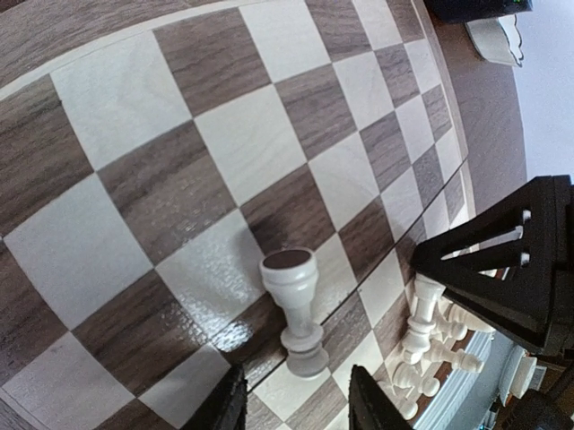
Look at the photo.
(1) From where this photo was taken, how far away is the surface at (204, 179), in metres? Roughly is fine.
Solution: 0.08 m
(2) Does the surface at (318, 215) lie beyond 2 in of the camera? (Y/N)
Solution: Y
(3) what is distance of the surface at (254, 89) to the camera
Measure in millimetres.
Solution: 88 mm
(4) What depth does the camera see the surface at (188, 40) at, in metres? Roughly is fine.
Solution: 0.07 m
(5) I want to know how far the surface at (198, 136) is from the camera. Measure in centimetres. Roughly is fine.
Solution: 8 cm
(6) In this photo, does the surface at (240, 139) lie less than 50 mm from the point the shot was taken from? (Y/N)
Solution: N
